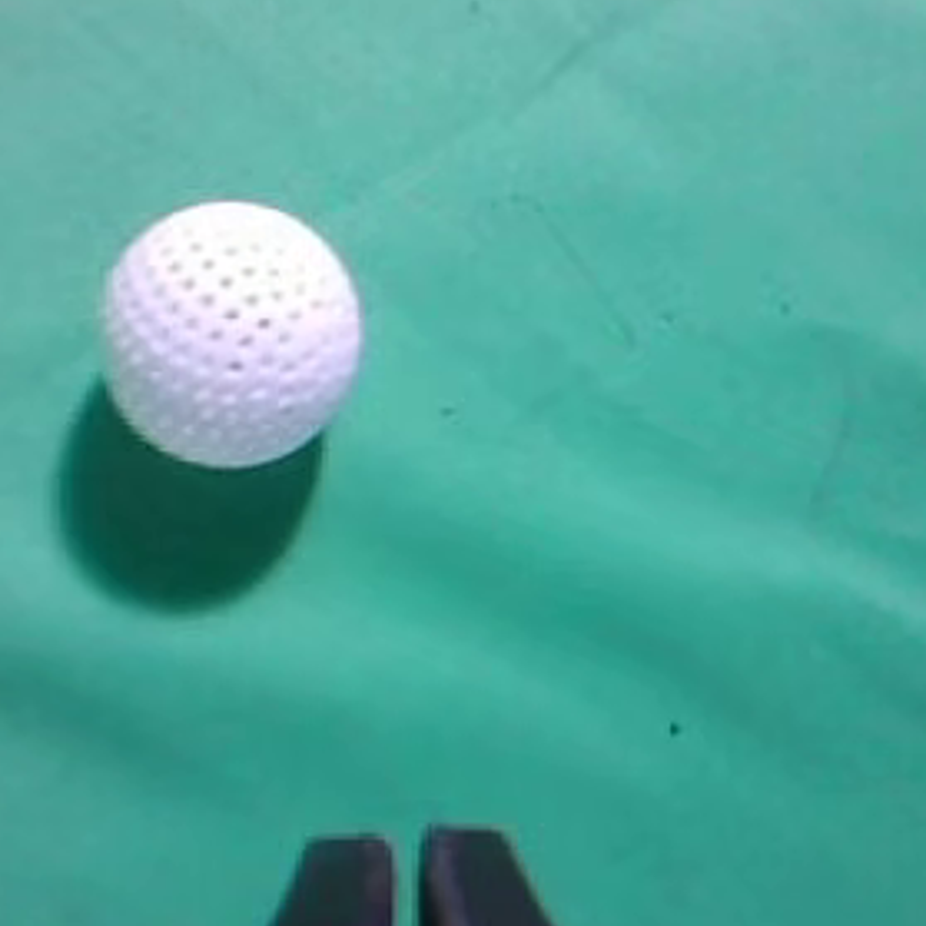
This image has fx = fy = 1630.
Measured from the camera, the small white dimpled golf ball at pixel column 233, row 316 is 23.4 centimetres away.
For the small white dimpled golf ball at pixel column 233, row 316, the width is 3.8 centimetres.
